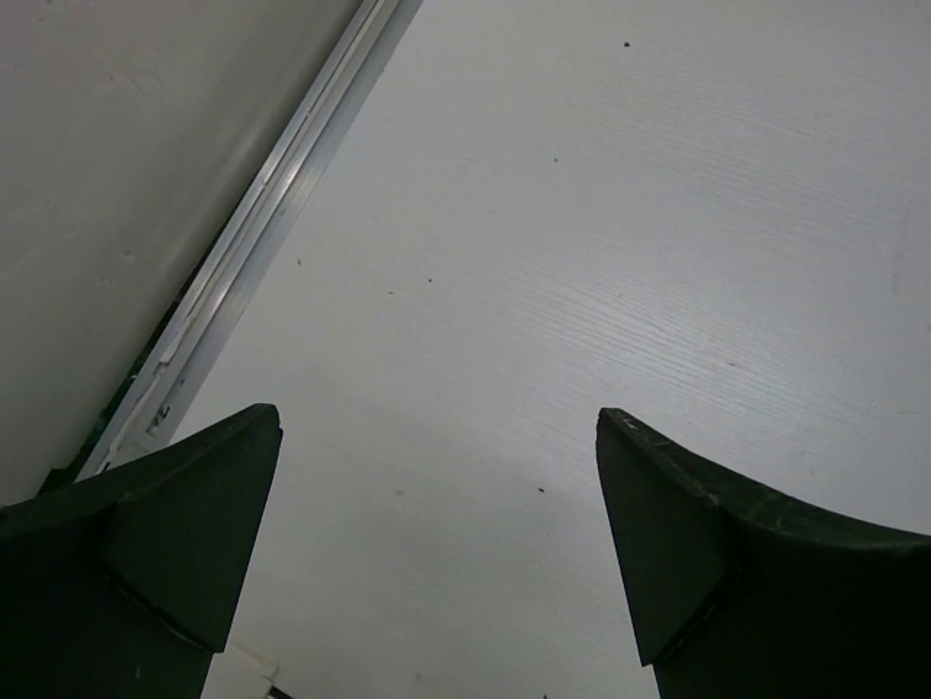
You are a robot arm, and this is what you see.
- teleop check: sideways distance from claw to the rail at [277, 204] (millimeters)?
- 132 mm left
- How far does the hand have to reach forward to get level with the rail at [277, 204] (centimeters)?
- roughly 28 cm
